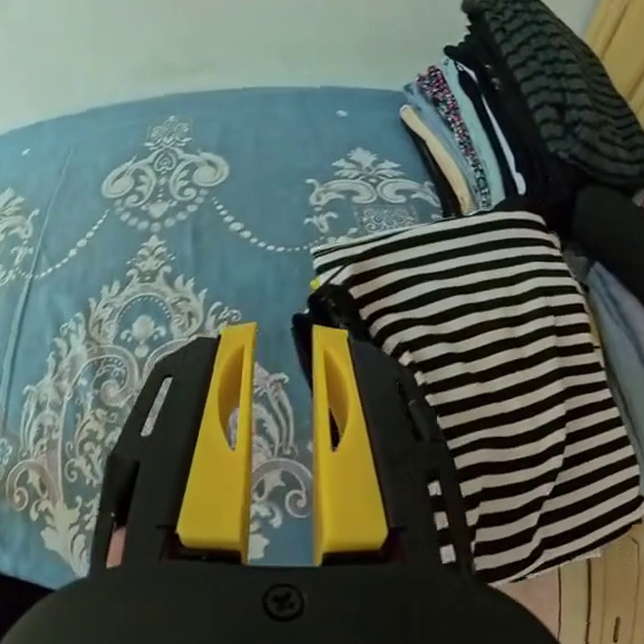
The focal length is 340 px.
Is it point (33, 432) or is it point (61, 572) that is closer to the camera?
point (61, 572)

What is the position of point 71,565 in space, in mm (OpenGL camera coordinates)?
(-301, -301, -278)

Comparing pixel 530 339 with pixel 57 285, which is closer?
pixel 530 339

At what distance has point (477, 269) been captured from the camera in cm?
33.4

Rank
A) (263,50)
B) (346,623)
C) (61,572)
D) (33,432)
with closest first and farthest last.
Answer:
1. (346,623)
2. (61,572)
3. (33,432)
4. (263,50)

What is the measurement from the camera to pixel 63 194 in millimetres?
550

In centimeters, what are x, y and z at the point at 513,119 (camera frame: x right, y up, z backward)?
(32.4, 33.3, -47.1)

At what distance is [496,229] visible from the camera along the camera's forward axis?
13.64 inches

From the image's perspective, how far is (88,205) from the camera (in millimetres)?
542

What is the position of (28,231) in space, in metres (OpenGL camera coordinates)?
(-0.569, 0.189, -0.501)

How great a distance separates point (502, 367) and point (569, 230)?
0.362 m

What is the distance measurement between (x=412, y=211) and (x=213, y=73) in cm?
64.1

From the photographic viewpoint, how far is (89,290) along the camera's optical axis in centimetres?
45.9

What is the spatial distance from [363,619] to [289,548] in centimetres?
36.4

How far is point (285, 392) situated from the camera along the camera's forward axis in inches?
17.00

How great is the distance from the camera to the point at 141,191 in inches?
22.36

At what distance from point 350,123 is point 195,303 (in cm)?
56.8

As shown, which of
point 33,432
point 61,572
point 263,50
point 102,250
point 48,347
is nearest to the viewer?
point 61,572

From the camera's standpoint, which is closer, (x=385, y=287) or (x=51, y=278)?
(x=385, y=287)

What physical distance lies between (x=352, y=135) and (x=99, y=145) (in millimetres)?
583

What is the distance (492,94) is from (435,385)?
54.2 centimetres

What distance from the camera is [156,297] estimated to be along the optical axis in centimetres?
46.7

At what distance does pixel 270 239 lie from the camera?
21.45 inches
